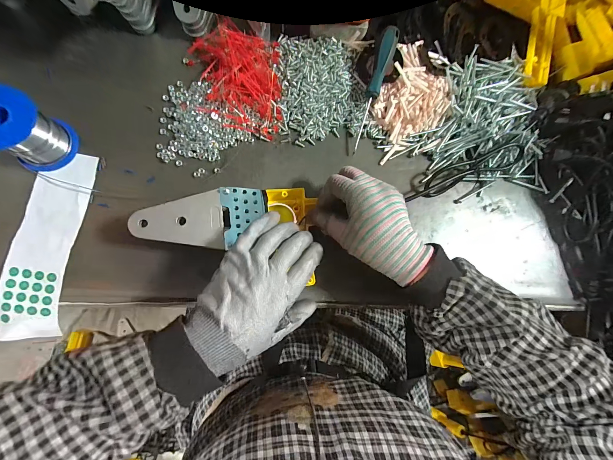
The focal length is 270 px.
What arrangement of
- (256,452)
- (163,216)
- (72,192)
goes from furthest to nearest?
(72,192)
(163,216)
(256,452)

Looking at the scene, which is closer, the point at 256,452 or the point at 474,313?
the point at 256,452

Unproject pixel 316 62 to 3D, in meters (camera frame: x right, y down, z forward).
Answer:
(0.013, -0.218, 0.347)

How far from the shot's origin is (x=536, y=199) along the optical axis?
1.300ft

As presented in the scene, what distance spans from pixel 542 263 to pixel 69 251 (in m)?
0.602

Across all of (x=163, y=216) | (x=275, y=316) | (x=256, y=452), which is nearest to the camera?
(x=256, y=452)

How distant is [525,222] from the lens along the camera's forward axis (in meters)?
0.383

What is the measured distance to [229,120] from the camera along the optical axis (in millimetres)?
337

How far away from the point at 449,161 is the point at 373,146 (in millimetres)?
113

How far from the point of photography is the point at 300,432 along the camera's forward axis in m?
0.193

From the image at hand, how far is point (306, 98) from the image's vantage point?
0.346 meters

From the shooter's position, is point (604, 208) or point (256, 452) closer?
point (256, 452)

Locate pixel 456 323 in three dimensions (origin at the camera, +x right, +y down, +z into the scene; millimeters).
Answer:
(138, 86, 245)

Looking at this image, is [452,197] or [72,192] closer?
[72,192]

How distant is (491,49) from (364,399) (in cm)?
49.7

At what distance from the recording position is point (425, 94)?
0.360m

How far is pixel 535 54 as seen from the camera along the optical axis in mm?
374

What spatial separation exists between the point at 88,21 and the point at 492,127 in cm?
54.4

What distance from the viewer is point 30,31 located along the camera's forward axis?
33.8 cm

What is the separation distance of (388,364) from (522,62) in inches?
19.09

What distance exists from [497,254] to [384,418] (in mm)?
284

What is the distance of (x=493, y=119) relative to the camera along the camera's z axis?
1.184 feet

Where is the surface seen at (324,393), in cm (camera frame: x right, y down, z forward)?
(1.6, 14.8, 24.2)
